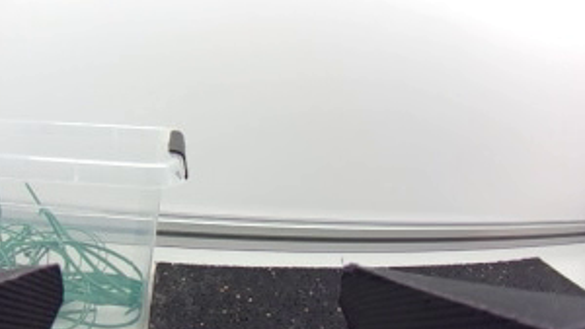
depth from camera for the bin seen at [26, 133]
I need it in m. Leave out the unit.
0.409
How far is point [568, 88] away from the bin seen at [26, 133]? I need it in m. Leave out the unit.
0.930
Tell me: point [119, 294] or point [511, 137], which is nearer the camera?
point [119, 294]
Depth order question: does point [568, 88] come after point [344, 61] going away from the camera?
Yes.
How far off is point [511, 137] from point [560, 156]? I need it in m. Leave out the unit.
0.162
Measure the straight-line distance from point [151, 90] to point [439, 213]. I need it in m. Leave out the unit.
0.514
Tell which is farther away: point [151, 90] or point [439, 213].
point [439, 213]
